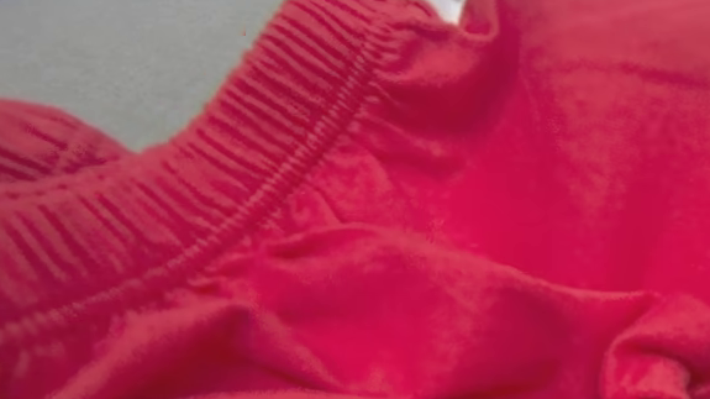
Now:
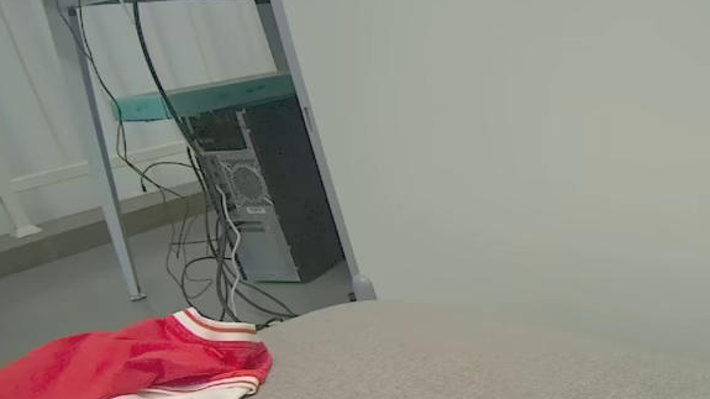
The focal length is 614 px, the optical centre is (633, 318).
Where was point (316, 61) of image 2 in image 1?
out of view
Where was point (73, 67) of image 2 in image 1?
out of view
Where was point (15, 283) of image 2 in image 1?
out of view
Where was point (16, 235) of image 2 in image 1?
out of view
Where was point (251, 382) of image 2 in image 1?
out of view
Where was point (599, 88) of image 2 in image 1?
out of view
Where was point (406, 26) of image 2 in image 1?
out of view
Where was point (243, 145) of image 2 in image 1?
out of view
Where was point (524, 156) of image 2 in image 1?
out of view
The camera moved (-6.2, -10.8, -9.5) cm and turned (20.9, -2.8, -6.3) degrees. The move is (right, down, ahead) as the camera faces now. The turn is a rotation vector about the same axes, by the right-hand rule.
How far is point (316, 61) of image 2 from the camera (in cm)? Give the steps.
Match in image 1: out of view, so can't triangulate
Estimated depth ≈ 86.9 cm
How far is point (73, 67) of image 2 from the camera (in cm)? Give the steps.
Match in image 1: out of view, so can't triangulate
Estimated depth ≈ 124.8 cm
